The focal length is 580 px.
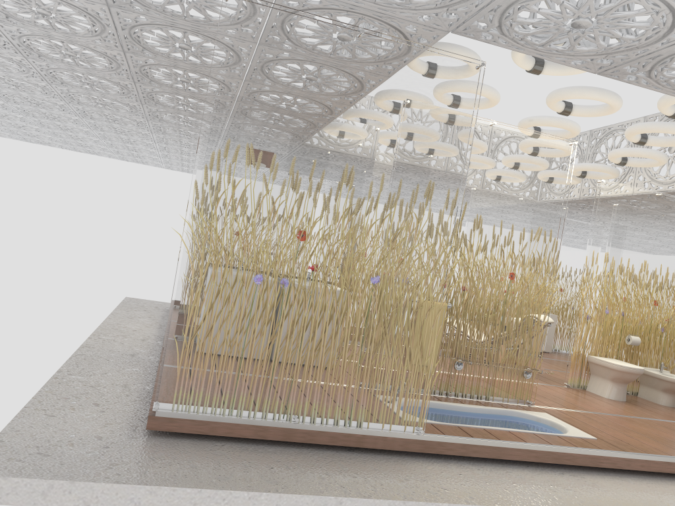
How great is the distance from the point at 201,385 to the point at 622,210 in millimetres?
5892

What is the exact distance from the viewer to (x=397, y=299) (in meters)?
3.92

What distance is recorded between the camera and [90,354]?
5473 millimetres

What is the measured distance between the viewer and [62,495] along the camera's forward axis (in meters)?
2.80

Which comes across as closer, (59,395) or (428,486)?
(428,486)

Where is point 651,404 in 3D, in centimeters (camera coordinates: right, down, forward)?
(377, 181, 701)

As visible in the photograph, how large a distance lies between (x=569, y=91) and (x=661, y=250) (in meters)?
3.06

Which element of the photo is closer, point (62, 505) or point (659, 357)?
point (62, 505)

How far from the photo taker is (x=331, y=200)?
378 cm

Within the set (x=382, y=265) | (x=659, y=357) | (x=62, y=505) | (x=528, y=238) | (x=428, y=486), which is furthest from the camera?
(x=659, y=357)

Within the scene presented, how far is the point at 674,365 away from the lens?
7570 millimetres

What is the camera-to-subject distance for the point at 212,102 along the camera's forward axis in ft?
11.7

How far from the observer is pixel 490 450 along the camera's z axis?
415 cm

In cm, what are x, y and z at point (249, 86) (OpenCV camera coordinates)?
(-55, -103, 363)

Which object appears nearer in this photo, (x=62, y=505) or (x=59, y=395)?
(x=62, y=505)

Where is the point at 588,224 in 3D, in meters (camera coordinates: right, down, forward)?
(4.95, -0.55, 11.53)

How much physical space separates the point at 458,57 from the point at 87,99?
255 inches

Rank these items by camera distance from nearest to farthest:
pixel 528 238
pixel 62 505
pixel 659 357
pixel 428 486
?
pixel 62 505
pixel 428 486
pixel 528 238
pixel 659 357

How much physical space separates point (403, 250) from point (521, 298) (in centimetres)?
215

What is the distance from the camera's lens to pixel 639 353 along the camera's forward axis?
7.43 metres

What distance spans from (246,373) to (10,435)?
52.7 inches

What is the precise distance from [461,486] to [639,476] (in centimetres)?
179

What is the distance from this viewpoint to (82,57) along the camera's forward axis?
6.35m
